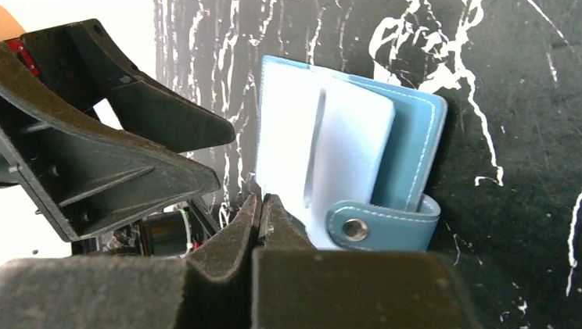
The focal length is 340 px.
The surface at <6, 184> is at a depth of 19.5cm.
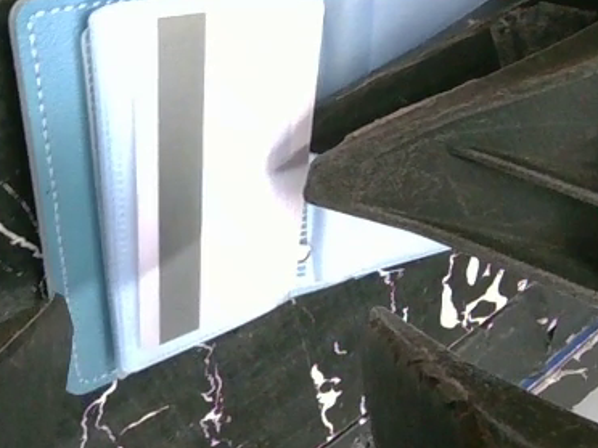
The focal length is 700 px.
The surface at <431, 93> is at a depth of 18.8cm.
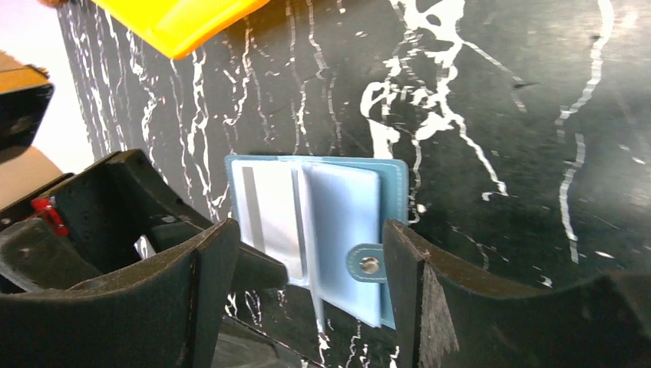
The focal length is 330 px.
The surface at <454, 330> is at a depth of 6.9cm.
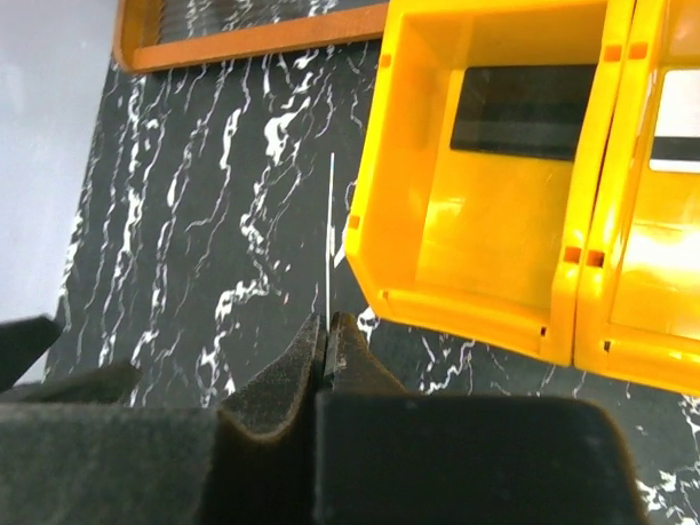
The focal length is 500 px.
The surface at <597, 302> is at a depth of 21.2cm.
